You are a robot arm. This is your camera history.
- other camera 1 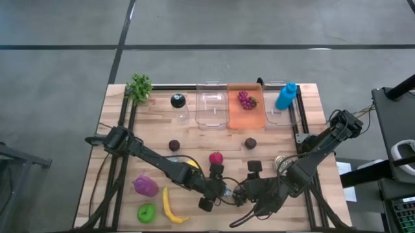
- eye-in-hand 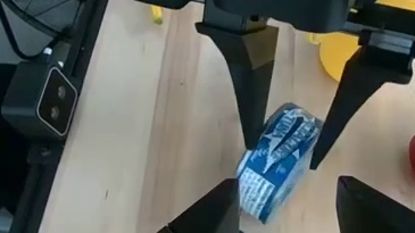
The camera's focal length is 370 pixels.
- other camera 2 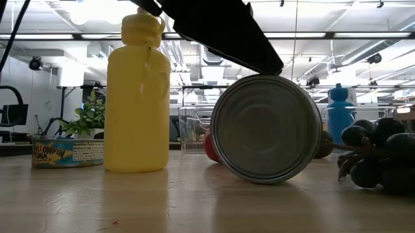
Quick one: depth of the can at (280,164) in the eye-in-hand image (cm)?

Approximately 23 cm

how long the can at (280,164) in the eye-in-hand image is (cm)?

Approximately 8 cm

